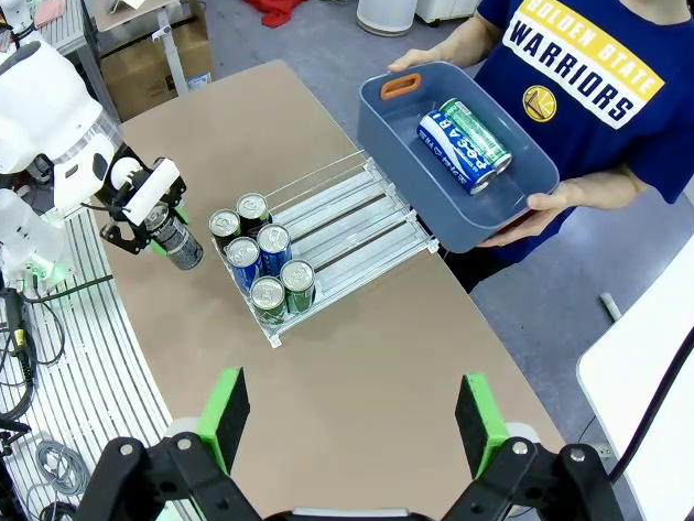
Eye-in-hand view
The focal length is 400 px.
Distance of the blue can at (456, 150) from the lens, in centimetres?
56.9
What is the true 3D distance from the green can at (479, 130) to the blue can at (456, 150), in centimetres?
5.4
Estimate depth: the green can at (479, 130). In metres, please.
0.572
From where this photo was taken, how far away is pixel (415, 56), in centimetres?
60.6
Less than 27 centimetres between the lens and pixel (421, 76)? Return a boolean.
false
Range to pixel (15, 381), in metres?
0.693
